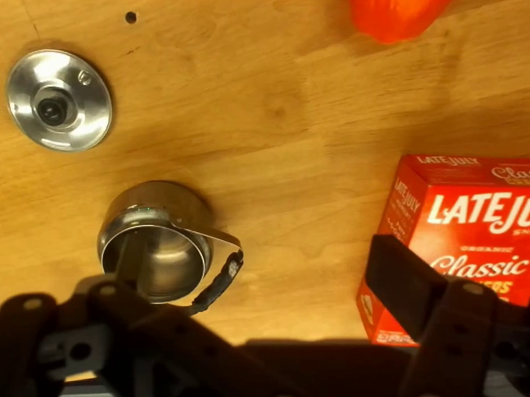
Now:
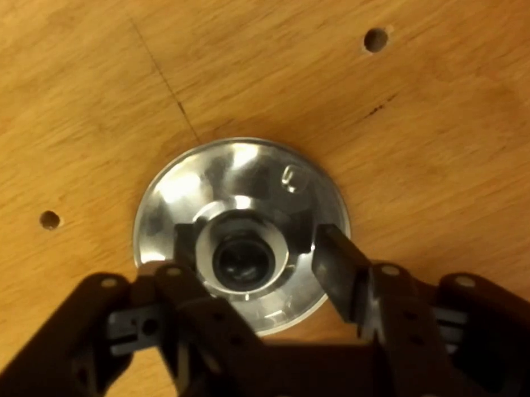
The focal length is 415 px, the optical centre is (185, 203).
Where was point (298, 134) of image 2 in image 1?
[93, 55]
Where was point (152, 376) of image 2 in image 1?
[15, 165]
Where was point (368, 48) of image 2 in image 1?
[127, 21]
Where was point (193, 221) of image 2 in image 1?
[33, 87]
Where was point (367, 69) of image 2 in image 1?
[126, 31]
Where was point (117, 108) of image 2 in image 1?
[2, 19]
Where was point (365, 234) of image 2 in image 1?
[123, 112]
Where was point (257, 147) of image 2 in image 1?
[69, 58]
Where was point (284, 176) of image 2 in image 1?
[79, 75]
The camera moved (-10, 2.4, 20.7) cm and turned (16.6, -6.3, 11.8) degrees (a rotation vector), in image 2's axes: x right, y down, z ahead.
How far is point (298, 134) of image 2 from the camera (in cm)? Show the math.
Same point in image 1: (93, 55)
Lens distortion: small
With the camera's turn undone = (93, 55) rotated by (-16.6, 6.3, -11.8) degrees = (129, 197)
Shift in x = 129 - 298 = -169 px
Pixels from centre = 129 - 185 = -56 px
Depth = (focal length * move right - pixels from centre * move ahead) / shift = (415 * (-10) - (-56) * 20.7) / (-169) = (-4150 - (-1159.2)) / (-169) = -2990.8 / (-169) = 17.7 cm
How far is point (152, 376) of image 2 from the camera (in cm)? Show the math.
Same point in image 1: (15, 165)
Lens distortion: small
With the camera's turn undone = (15, 165) rotated by (-16.6, 6.3, -11.8) degrees = (71, 316)
Shift in x = 71 - 152 = -81 px
Pixels from centre = 71 - 185 = -114 px
Depth = (focal length * move right - pixels from centre * move ahead) / shift = (415 * (-10) - (-114) * 20.7) / (-81) = (-4150 - (-2359.8)) / (-81) = -1790.2 / (-81) = 22.1 cm
